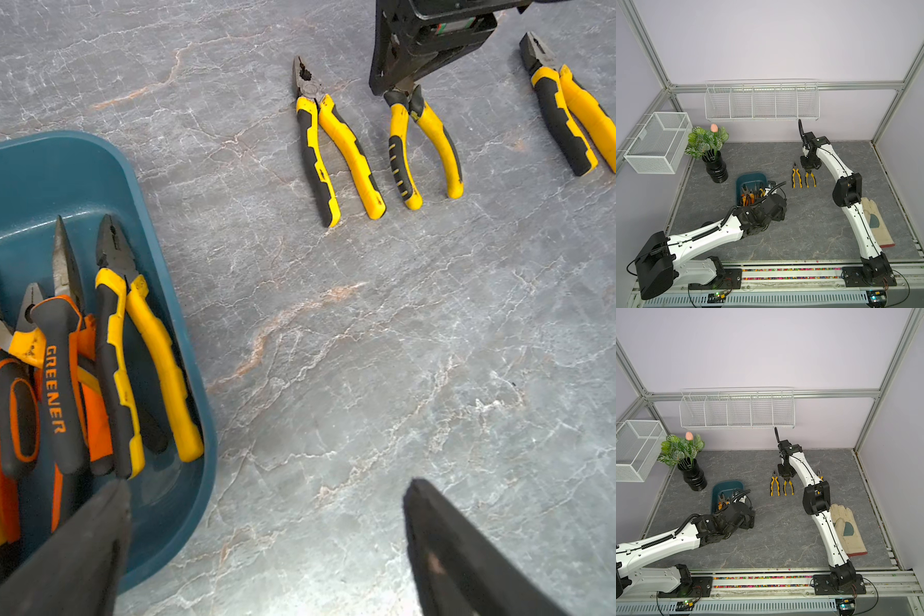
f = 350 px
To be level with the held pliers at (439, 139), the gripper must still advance ten inches.
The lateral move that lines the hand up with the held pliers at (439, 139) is six inches to the right.
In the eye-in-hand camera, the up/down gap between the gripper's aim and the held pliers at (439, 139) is three inches up.
